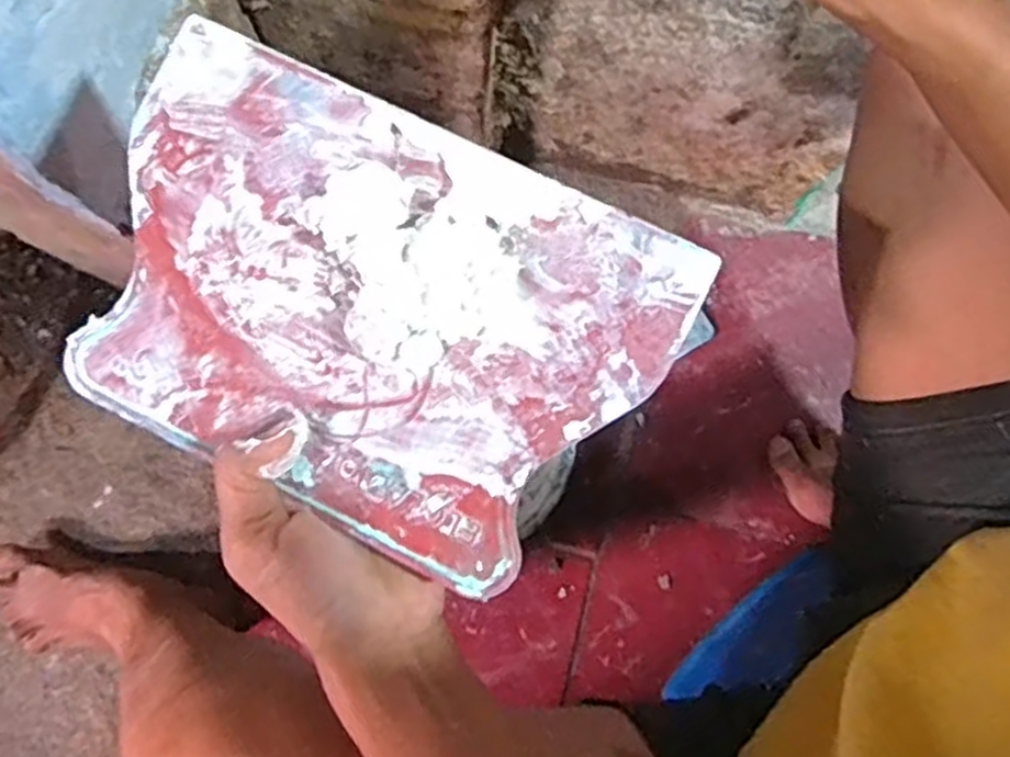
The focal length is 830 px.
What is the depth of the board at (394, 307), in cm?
28.6
